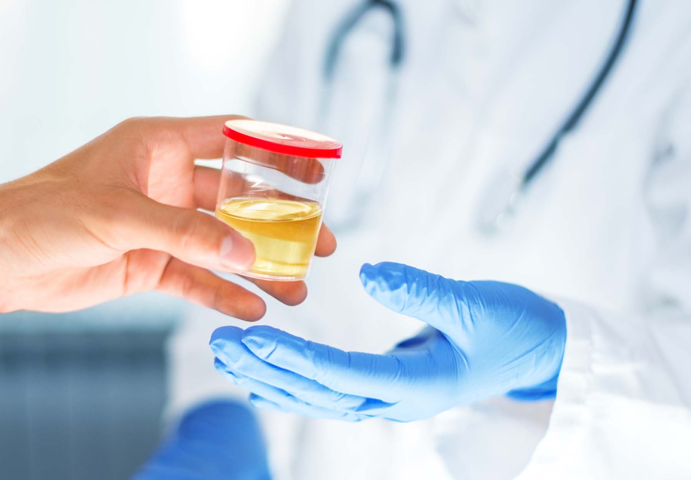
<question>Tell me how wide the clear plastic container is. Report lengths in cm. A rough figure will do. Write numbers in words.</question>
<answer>Six centimetres.</answer>
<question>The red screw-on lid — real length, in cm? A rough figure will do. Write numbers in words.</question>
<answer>Six centimetres.</answer>
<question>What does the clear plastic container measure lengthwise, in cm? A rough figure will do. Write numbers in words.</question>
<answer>Eight centimetres.</answer>
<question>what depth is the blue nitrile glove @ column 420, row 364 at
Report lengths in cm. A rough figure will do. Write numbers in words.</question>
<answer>Forty-five centimetres.</answer>
